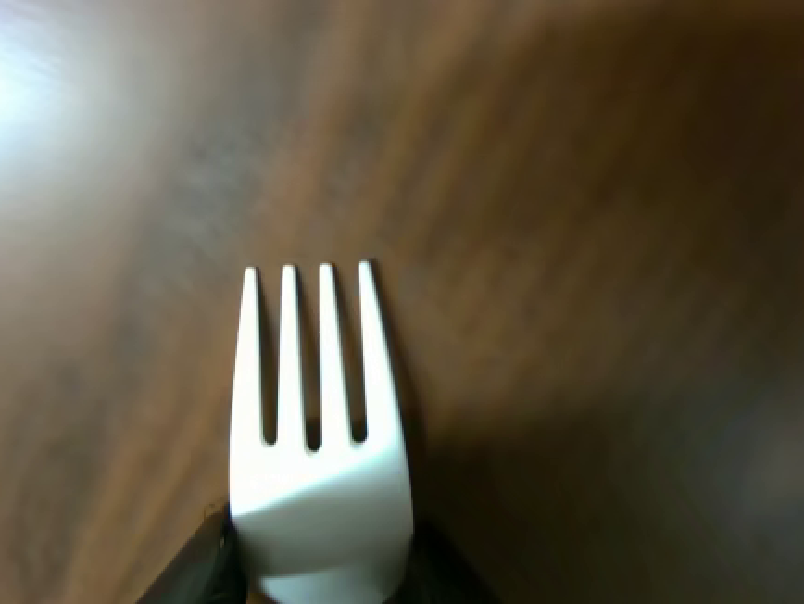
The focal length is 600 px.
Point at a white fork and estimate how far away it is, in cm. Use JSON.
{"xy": [319, 501], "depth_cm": 9.1}
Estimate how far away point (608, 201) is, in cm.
8.4
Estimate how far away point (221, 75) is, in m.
0.076
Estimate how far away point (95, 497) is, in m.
0.095
